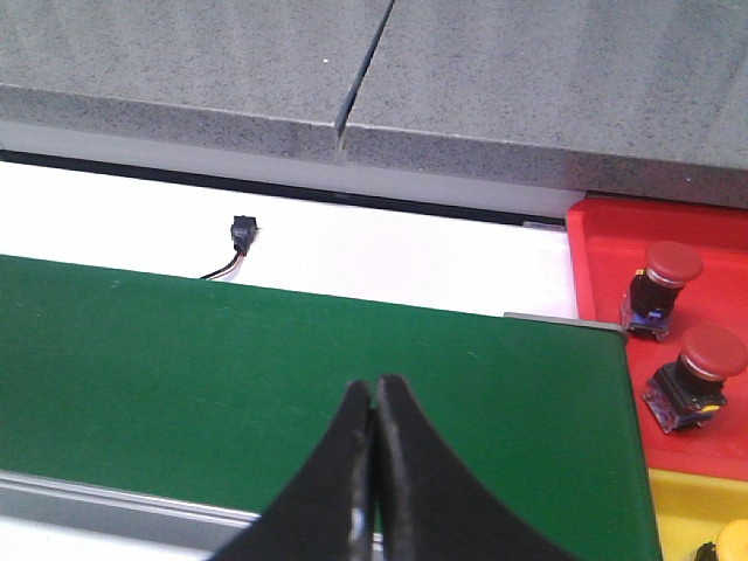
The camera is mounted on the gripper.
Query: How far and in which direction is the red button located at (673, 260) from the gripper's fingertips? Give it as x, y, z in centimeters using camera axes x right, y down, z forward.
Result: [20.9, -3.7, 28.9]
